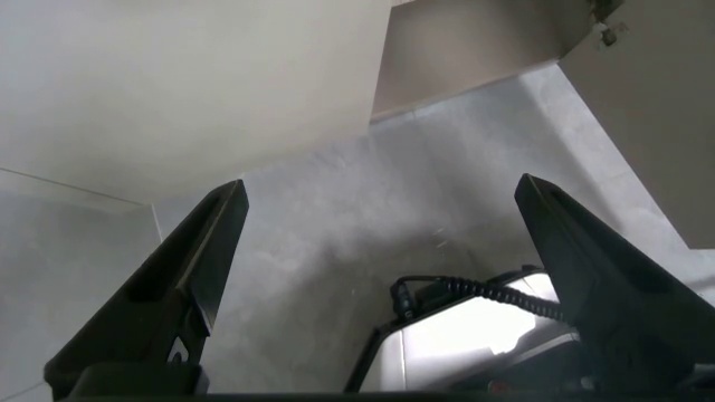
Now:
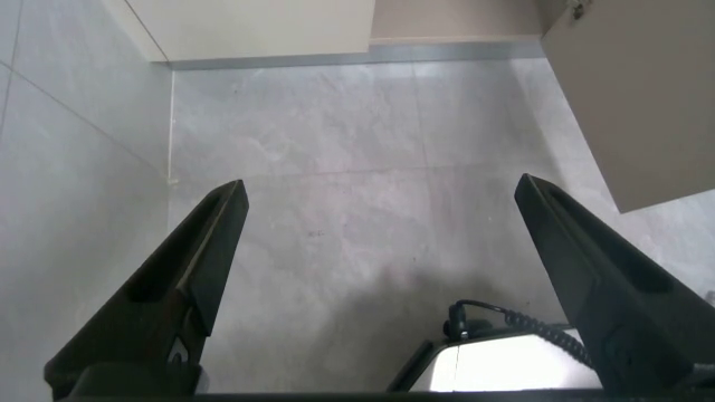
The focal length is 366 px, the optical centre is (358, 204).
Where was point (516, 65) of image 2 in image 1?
[527, 80]
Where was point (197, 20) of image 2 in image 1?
[168, 175]
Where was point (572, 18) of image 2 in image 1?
[600, 43]
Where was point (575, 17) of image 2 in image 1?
[605, 43]
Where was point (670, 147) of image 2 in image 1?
out of view
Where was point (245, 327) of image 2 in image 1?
out of view
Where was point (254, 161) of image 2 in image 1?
[272, 278]
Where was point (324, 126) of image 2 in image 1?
[336, 215]
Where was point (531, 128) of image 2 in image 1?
[560, 154]
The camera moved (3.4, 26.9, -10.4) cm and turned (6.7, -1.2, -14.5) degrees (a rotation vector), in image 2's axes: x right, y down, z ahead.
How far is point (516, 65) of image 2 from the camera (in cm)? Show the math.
Same point in image 1: (527, 80)
Lens distortion: small
With the camera's turn undone = (527, 80) rotated by (-6.7, 1.2, 14.5) degrees = (552, 171)
Shift in y = 171 − 65 = 106 px
Pixels from centre = 171 − 204 = -33 px
Depth = (focal length × move down − pixels from centre × move ahead) / shift = (366 × 26.9 − (-33) × (-10.4)) / 106 = (9845.4 − 343.2) / 106 = 9502.2 / 106 = 89.6 cm
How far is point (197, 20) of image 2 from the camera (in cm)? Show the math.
Same point in image 1: (168, 175)
Lens distortion: small
With the camera's turn undone = (168, 175) rotated by (-6.7, 1.2, 14.5) degrees = (187, 173)
Shift in y = 173 − 20 = 153 px
Pixels from centre = 173 − 204 = -31 px
Depth = (focal length × move down − pixels from centre × move ahead) / shift = (366 × 26.9 − (-31) × (-10.4)) / 153 = (9845.4 − 322.4) / 153 = 9523 / 153 = 62.2 cm
